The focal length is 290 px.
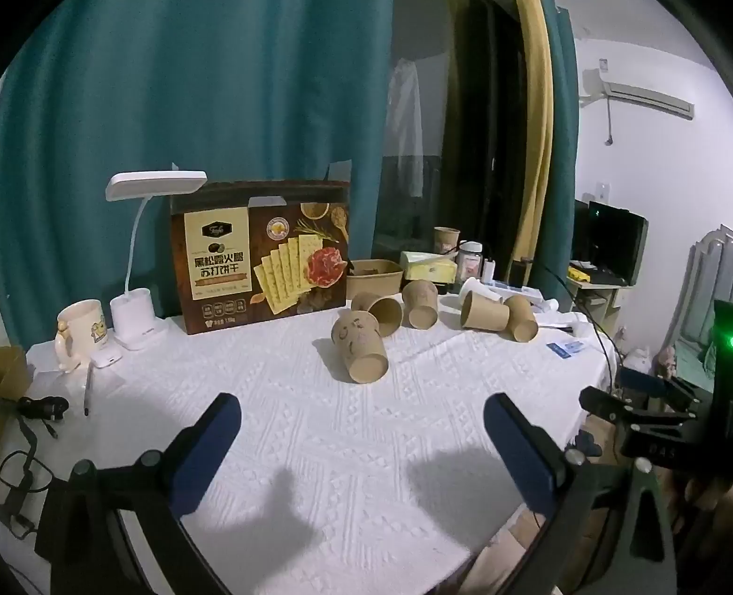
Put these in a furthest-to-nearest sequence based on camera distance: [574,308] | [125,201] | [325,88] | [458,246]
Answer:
[574,308] > [458,246] > [325,88] > [125,201]

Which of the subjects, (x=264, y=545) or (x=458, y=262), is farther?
(x=458, y=262)

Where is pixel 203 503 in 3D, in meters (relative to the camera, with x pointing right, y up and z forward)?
(-0.148, -0.185, 0.179)

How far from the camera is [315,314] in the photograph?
57.7cm

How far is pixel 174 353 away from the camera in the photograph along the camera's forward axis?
392 mm

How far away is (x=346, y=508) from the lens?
8.07 inches

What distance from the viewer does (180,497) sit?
5.3 centimetres

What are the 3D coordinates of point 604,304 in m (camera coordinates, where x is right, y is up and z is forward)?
(1.402, -0.020, 1.272)

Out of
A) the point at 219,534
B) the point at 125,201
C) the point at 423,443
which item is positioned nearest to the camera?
the point at 219,534

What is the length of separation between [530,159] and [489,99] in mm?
372

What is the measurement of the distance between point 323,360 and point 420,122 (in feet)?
4.851

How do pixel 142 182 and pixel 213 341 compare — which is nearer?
pixel 142 182

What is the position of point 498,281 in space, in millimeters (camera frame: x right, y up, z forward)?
(371, 47, 752)

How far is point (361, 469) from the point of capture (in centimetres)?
25.0

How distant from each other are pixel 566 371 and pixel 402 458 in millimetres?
352

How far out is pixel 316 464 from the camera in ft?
0.821

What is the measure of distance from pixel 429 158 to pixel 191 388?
1498 mm

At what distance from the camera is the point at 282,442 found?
271 mm

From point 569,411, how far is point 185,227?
0.661 metres

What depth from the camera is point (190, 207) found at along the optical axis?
389mm

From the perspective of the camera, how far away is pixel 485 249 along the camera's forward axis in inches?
49.81

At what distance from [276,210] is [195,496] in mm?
474

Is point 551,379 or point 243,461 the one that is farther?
point 551,379
